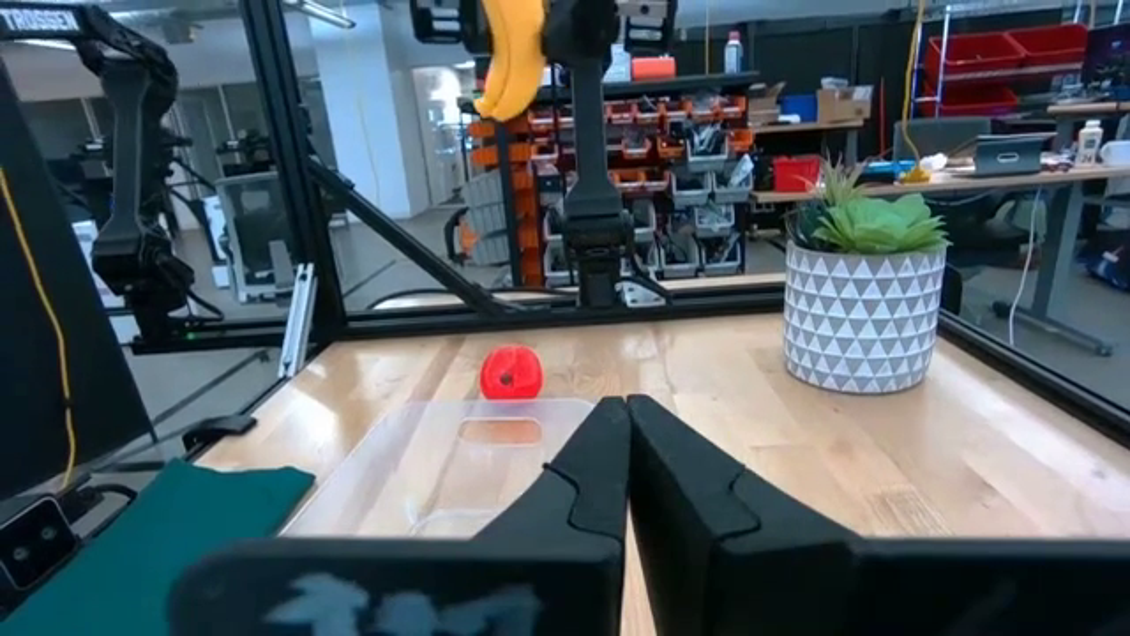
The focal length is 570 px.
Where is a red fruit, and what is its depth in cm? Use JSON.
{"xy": [507, 377], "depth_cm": 52.1}
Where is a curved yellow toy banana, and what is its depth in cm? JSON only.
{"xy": [507, 64], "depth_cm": 33.4}
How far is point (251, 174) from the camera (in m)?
3.392
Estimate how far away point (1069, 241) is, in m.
2.565
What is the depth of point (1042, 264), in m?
2.672
